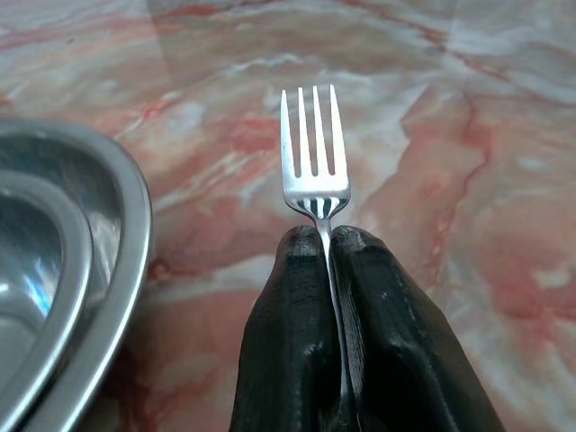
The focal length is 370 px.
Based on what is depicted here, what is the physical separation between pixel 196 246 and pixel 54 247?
0.05 m

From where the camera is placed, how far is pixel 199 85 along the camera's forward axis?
10.44 inches

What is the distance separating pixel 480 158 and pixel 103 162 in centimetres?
17.2

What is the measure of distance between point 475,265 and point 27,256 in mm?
163

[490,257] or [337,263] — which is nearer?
[337,263]

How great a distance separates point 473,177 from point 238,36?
0.843 feet

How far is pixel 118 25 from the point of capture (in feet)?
1.27

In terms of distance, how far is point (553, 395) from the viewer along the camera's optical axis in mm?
104

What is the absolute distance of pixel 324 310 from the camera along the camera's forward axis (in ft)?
0.21

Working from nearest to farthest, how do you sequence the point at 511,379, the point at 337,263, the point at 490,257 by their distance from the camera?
the point at 337,263 < the point at 511,379 < the point at 490,257

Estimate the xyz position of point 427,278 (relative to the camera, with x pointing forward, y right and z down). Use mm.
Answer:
(133, 53, 25)

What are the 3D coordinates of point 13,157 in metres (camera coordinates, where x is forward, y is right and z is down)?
(0.142, -0.106, -0.021)

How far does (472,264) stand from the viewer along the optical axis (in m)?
0.14

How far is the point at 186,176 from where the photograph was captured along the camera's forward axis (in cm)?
18.7

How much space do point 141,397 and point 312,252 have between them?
77 mm

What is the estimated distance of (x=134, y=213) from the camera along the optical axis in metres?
0.10

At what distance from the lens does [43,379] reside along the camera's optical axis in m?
0.07

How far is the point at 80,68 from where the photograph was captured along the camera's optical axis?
306 mm

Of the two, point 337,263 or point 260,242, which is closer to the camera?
point 337,263

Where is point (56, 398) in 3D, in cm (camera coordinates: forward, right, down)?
(7.1, -4.5, 3.7)

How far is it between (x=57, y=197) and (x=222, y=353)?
7.4cm

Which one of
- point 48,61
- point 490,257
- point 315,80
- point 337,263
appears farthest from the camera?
point 48,61

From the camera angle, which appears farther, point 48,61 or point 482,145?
point 48,61
